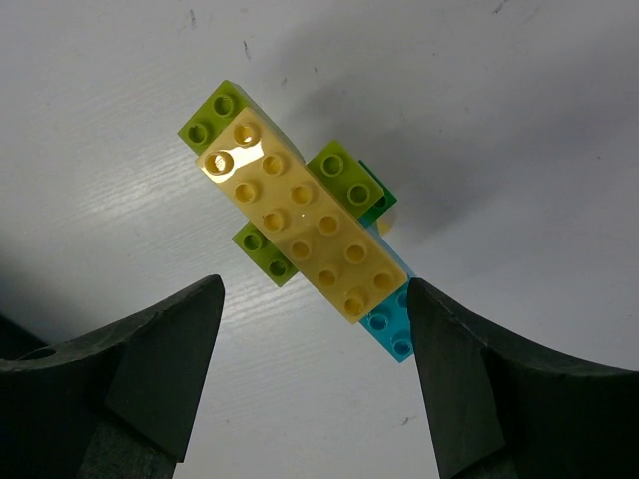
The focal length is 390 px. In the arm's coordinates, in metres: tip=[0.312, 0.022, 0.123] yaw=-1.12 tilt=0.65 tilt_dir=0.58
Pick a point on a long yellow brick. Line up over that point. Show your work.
Long yellow brick: at (300, 225)
Spot straight below the gripper: (318, 273)
Gap right in the picture ≈ -0.008 m
Gap up in the picture ≈ 0.020 m
Picture right, in the arm's axes = (cos(yaw), sin(yaw)) = (cos(-1.12), sin(-1.12)) = (0.436, -0.900)
Picture up, in the arm's axes = (-sin(yaw), cos(yaw)) = (0.900, 0.436)
Move = gap right * picture right + gap up * picture up = -0.008 * (0.436, -0.900) + 0.020 * (0.900, 0.436) = (0.015, 0.016) m
Target = tip + move = (0.312, 0.022) + (0.015, 0.016) = (0.327, 0.038) m
Distance to move = sqrt(0.015^2 + 0.016^2) = 0.022 m
Lined up already (within 0.02 m)? 0.022 >= 0.02, so no
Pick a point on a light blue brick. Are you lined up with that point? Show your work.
Light blue brick: at (389, 321)
Spot straight below the gripper: (318, 273)
Gap right in the picture ≈ 0.030 m
Gap up in the picture ≈ -0.025 m
Picture right, in the arm's axes = (cos(yaw), sin(yaw)) = (cos(-1.12), sin(-1.12)) = (0.436, -0.900)
Picture up, in the arm's axes = (-sin(yaw), cos(yaw)) = (0.900, 0.436)
Move = gap right * picture right + gap up * picture up = 0.030 * (0.436, -0.900) + (-0.025) * (0.900, 0.436) = (-0.009, -0.038) m
Target = tip + move = (0.312, 0.022) + (-0.009, -0.038) = (0.303, -0.016) m
Distance to move = sqrt((-0.009)^2 + (-0.038)^2) = 0.039 m
Lined up (within 0.02 m)? 0.039 >= 0.02, so no
